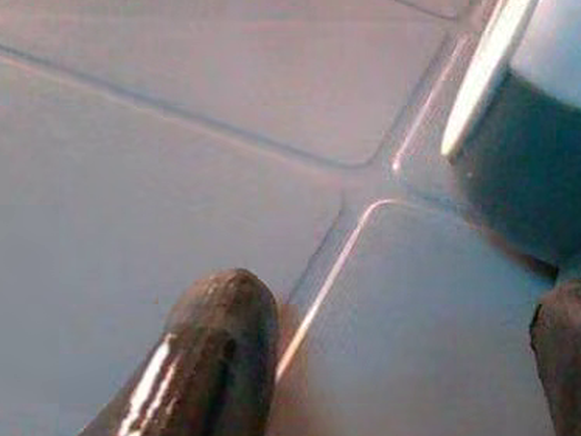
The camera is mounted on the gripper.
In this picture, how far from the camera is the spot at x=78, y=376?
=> around 9.5 cm
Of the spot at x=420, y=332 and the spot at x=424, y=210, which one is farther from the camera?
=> the spot at x=424, y=210
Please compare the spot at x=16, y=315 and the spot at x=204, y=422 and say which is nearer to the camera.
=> the spot at x=204, y=422
